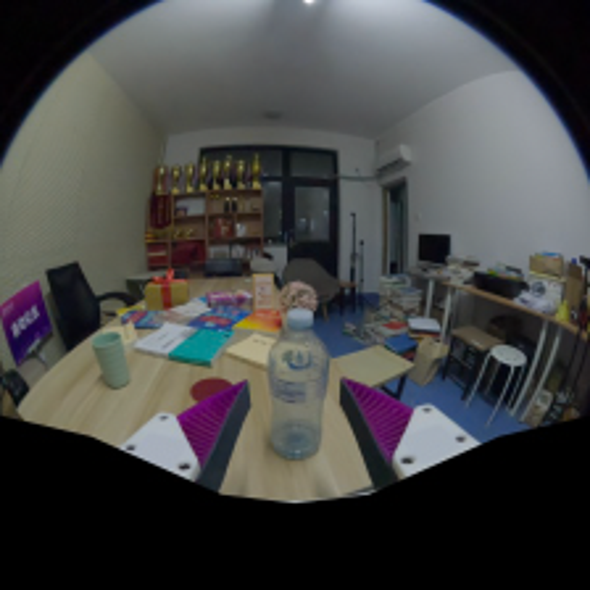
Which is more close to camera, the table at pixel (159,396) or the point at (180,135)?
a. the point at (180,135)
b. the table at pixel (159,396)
b.
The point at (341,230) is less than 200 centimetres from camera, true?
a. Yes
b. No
b.
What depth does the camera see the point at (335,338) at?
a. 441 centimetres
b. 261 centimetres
b.
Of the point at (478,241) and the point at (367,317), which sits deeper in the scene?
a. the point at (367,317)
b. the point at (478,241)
a.
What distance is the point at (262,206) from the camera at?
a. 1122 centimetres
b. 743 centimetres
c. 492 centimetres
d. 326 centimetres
d.
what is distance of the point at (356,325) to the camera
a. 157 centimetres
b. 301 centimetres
b.
